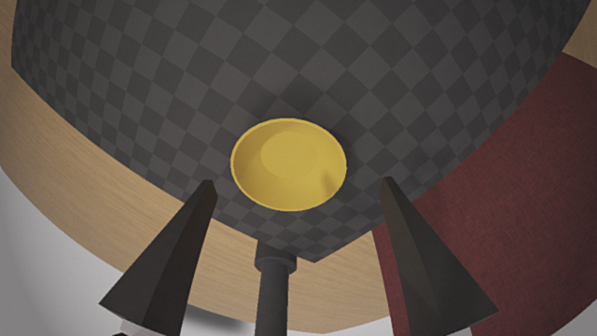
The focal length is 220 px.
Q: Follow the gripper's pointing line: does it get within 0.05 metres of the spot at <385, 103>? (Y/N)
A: N
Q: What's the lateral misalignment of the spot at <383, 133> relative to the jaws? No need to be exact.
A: 0.10 metres right
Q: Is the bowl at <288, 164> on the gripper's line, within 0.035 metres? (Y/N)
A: N
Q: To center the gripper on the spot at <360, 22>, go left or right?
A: Right
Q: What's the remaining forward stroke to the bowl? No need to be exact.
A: 0.13 metres
